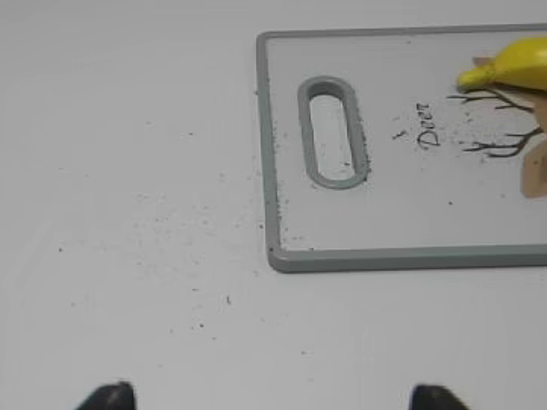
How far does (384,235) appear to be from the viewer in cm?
44.6

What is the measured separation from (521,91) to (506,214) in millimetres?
121

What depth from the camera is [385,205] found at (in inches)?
18.22

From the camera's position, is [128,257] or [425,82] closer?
[128,257]

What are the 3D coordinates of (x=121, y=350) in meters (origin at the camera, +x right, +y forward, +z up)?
(-0.081, 0.392, -0.078)

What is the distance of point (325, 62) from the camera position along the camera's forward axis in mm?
560

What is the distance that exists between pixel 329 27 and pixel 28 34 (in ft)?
0.774

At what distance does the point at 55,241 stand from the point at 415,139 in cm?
24.3

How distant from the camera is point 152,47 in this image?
0.578 m

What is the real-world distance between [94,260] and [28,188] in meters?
0.078

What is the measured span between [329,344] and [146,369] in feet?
0.323

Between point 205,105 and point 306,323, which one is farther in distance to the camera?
point 205,105

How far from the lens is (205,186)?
0.476m

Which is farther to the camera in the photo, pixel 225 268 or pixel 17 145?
pixel 17 145

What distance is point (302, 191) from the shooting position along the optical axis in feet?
1.544

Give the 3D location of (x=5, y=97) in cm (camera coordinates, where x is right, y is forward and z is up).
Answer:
(-19.2, 53.4, 7.7)

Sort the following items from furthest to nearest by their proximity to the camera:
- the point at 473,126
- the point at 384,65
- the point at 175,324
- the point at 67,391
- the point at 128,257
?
the point at 384,65, the point at 473,126, the point at 128,257, the point at 175,324, the point at 67,391

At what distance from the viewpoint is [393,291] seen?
1.387 ft

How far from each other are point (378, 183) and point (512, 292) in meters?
0.107

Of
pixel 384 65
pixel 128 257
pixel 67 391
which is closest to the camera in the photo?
pixel 67 391

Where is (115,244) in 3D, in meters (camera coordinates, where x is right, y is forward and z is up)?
(-0.095, 0.443, -0.024)

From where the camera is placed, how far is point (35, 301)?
0.414 m

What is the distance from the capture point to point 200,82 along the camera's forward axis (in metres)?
0.549
